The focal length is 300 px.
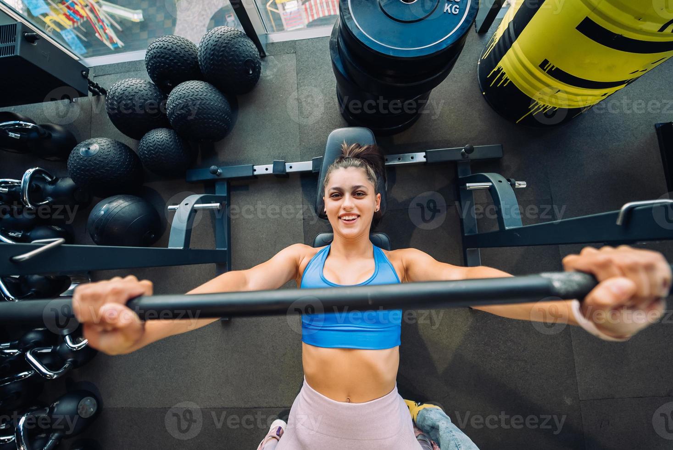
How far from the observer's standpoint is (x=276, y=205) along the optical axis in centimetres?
196

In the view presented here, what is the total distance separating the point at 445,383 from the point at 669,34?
6.04 feet

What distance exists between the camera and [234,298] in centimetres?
64

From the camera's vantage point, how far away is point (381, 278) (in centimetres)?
130

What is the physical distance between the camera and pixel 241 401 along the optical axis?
181cm

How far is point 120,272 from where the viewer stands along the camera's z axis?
2.04 metres

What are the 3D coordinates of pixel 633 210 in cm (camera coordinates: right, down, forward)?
(68, -3, 69)

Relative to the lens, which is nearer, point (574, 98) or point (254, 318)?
point (574, 98)

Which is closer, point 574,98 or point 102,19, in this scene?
point 574,98

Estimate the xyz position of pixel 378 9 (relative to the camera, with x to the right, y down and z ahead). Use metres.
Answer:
(0.16, -0.84, 1.17)

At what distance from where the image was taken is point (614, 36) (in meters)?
1.12

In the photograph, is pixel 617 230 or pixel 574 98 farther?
pixel 574 98

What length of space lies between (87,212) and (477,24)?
2893mm

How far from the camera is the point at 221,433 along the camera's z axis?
1.80 metres

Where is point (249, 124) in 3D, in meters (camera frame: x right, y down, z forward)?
(-0.59, -0.69, 2.04)

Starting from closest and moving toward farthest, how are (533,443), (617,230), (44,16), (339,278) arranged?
(617,230) < (339,278) < (533,443) < (44,16)

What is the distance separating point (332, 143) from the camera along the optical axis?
61.1 inches

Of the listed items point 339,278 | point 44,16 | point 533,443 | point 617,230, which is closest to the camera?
point 617,230

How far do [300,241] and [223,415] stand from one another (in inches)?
45.1

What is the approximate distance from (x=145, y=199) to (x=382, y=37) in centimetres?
180

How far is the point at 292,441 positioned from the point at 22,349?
1.69 m

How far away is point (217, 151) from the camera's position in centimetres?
202

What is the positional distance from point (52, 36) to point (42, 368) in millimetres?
2234
